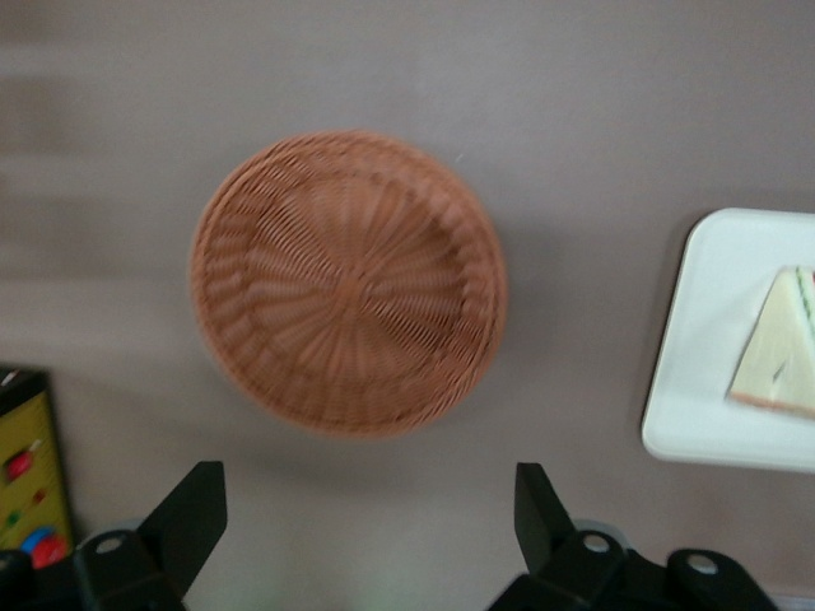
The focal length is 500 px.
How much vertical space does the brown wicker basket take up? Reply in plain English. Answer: It stands 0.059m high.
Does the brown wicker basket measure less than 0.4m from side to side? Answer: Yes
